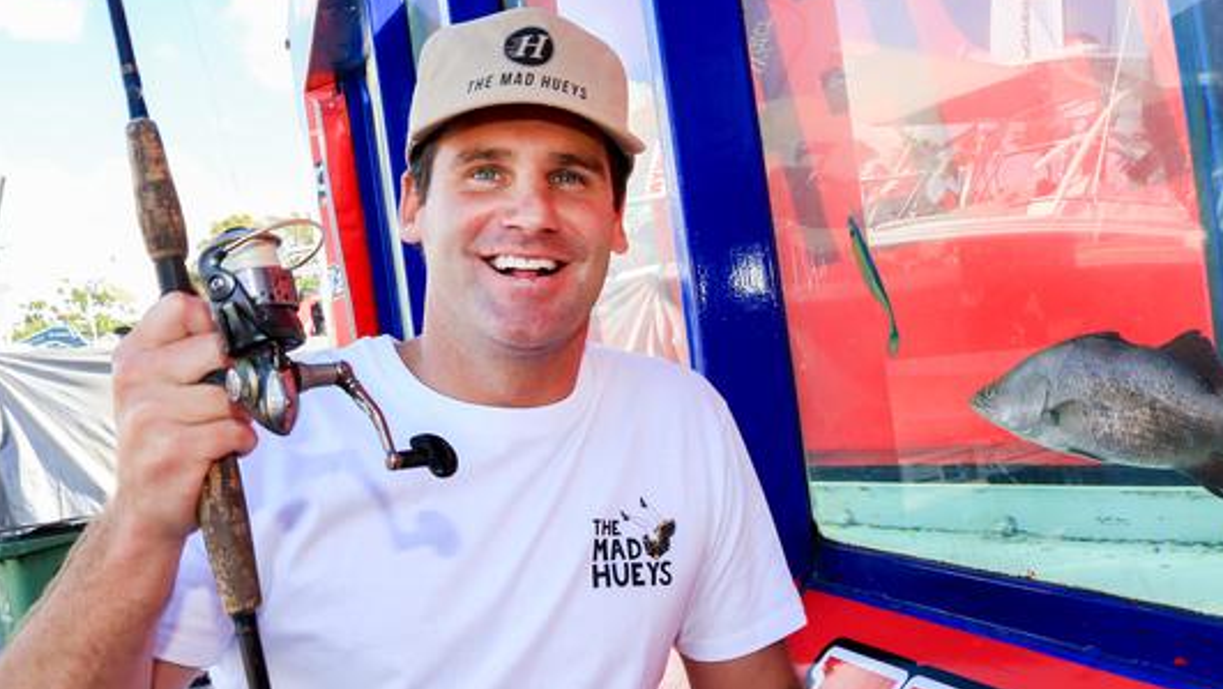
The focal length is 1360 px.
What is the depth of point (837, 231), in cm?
134.3
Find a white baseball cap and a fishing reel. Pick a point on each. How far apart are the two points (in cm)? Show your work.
White baseball cap: pixel (519, 74), depth ≈ 110.3 cm
Fishing reel: pixel (277, 332), depth ≈ 82.3 cm
Offset across the image ≈ 23.6 cm
Depth offset = 110.3 − 82.3 = 28.0 cm
Distance = √(offset across the image² + depth offset²) = √(23.6² + 28.0²) = 36.6 cm
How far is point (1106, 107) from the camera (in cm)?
106.5
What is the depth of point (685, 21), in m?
1.344
